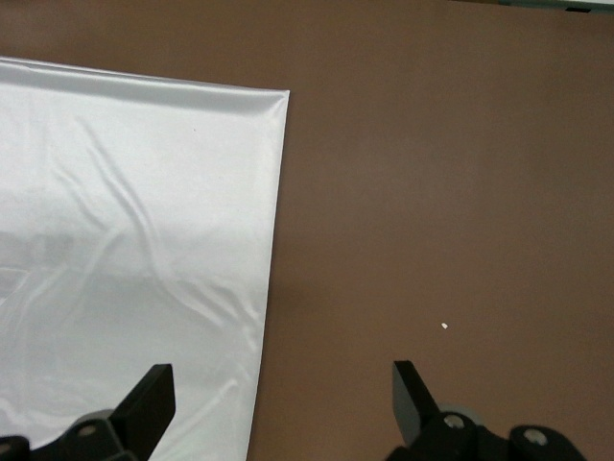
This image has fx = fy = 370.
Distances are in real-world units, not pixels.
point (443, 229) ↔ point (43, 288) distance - 68.9 centimetres
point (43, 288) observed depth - 63.6 centimetres
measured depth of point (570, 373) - 62.3 centimetres
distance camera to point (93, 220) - 62.5 centimetres
